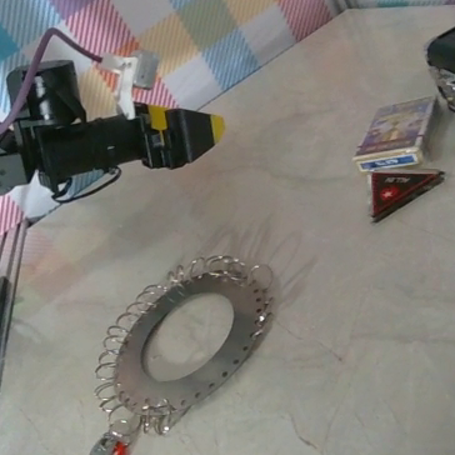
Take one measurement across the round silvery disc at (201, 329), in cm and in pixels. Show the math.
Actual span ≈ 13.7 cm
Endpoints: (125, 406), (251, 280)
Span in pixels = √((251 − 125)² + (406 − 280)²) = 178 px
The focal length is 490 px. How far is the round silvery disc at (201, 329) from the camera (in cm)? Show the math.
Distance = focal length × actual span ÷ span in pixels = 490 × 13.7 ÷ 178 = 37.7 cm
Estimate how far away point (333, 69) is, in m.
0.694
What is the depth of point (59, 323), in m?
0.528
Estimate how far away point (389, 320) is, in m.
0.306
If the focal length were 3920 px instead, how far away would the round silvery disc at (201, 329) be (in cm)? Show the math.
Distance = focal length × actual span ÷ span in pixels = 3920 × 13.7 ÷ 178 = 301.7 cm
